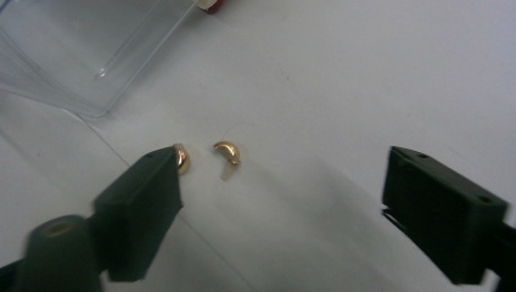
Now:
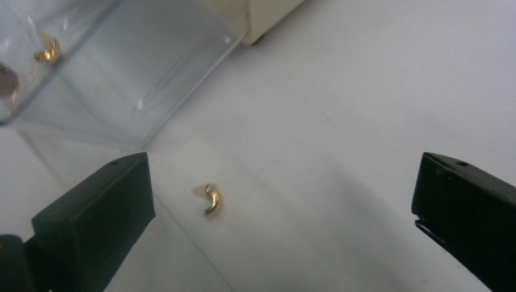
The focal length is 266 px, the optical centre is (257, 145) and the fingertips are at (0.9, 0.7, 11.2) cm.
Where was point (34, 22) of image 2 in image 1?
out of view
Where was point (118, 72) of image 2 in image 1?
[76, 43]
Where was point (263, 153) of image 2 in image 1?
[228, 114]
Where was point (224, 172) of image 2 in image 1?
[191, 133]
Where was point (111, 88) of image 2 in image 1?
[70, 59]
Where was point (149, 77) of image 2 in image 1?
[108, 45]
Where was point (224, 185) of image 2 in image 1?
[191, 144]
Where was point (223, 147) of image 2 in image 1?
[188, 110]
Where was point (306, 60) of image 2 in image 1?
[263, 25]
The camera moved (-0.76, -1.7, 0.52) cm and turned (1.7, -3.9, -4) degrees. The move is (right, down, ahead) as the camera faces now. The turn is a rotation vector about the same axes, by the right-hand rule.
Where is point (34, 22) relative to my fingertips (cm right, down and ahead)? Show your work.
In image 1: out of view, so can't triangulate
Depth: about 15.9 cm
Right of the camera: about -13.5 cm
Down from the camera: about -7.5 cm
Offset = (right, down, depth) - fingertips = (-13.5, -7.5, 15.9) - (0.9, 0.7, 11.2) = (-14.4, -8.2, 4.7) cm
Between the fingers? no
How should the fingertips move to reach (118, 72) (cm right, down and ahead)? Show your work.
In image 1: (76, 43)
Lens distortion: small
With the camera's turn undone = (76, 43) rotated by (-1.7, 3.9, 4) degrees = (110, 45)
Shift in y = 45 - 72 = -27 px
Pixels from centre = 45 - 145 = -100 px
Depth = (focal length * move down - pixels from centre * move ahead) / shift = (266 * (-1.7) - (-100) * 0.52) / (-27) = (-452.2 - (-52)) / (-27) = -400.2 / (-27) = 14.8 cm
Right of the camera = (x - centre x) * depth / focal length = (118 - 257) * 14.8 / 266 = -7.7 cm
Down from the camera = (y - centre y) * depth / focal length = (72 - 145) * 14.8 / 266 = -4.1 cm
Offset = (right, down, depth) - fingertips = (-7.7, -4.1, 14.8) - (0.9, 0.7, 11.2) = (-8.6, -4.8, 3.6) cm
Between the fingers? no
